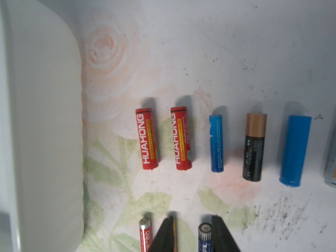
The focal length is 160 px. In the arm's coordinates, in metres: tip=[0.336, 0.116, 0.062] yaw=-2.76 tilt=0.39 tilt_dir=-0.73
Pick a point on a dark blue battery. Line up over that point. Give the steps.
Dark blue battery: at (204, 247)
Where the gripper would land: (197, 184)
Error right in the image: about 0.008 m
Error up in the image: about -0.047 m
Image right, in the arm's axes = (cos(yaw), sin(yaw)) = (cos(-2.76), sin(-2.76)) = (-0.928, -0.372)
Image up, in the arm's axes = (-sin(yaw), cos(yaw)) = (0.372, -0.928)
Move = error right * image right + error up * image up = 0.008 * (-0.928, -0.372) + (-0.047) * (0.372, -0.928) = (-0.025, 0.041) m
Goal = tip + move = (0.336, 0.116) + (-0.025, 0.041) = (0.311, 0.157) m
Distance to move = sqrt((-0.025)^2 + 0.041^2) = 0.048 m
Lined up already (within 0.02 m)? 0.048 >= 0.02, so no
